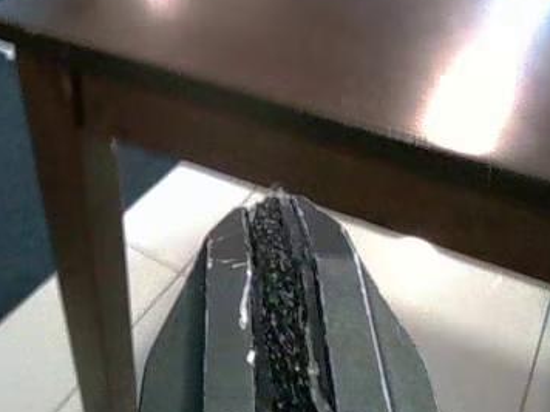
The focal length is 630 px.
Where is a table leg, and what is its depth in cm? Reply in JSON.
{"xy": [78, 168], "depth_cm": 40.9}
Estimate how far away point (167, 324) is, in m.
0.08
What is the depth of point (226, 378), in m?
0.07
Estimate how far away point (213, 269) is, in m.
0.09
